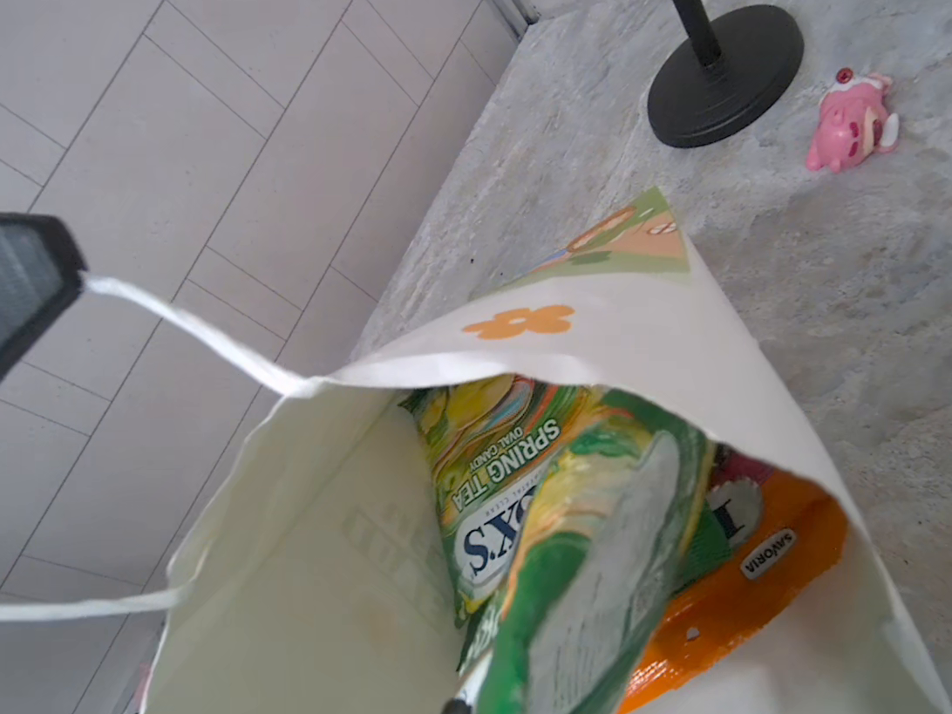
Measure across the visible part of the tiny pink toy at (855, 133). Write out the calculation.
True size ≈ 5.4 cm
Edge pixels: (847, 166), (871, 74)
Apparent size = √((871 - 847)² + (166 - 74)²) = 95 px
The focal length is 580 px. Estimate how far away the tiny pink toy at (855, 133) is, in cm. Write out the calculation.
Distance = focal length · true size / apparent size = 580 · 5.4 / 95 = 33.0 cm
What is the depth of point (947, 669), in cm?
23.9
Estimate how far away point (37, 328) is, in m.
0.133
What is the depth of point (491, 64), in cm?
75.0
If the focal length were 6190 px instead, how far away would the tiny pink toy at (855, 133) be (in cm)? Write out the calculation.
Distance = focal length · true size / apparent size = 6190 · 5.4 / 95 = 351.9 cm
